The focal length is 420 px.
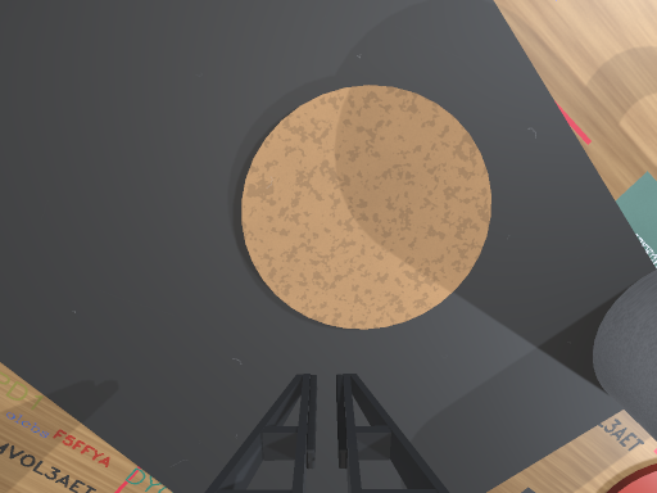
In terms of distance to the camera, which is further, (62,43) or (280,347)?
(280,347)

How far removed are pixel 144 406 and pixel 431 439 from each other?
0.15 meters

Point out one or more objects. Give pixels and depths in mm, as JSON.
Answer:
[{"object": "coaster", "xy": [366, 207], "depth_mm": 170}]

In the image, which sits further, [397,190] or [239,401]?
[239,401]

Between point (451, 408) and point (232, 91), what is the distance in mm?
179

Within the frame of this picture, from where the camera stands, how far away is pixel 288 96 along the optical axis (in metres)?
0.16

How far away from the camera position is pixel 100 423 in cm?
20.5

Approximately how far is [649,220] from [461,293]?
8.7cm

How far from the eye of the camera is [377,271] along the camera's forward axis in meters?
0.18

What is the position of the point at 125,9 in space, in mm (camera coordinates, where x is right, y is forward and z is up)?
(-72, 148, 84)

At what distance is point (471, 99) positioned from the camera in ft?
0.53

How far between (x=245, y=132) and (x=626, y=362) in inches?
7.38

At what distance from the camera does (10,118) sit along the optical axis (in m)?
0.16

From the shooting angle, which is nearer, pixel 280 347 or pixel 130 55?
pixel 130 55

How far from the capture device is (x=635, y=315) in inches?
7.11

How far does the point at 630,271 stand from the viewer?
0.618 feet

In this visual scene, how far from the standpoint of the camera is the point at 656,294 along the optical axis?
179 mm

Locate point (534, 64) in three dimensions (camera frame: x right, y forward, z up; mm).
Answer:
(79, 160, 70)
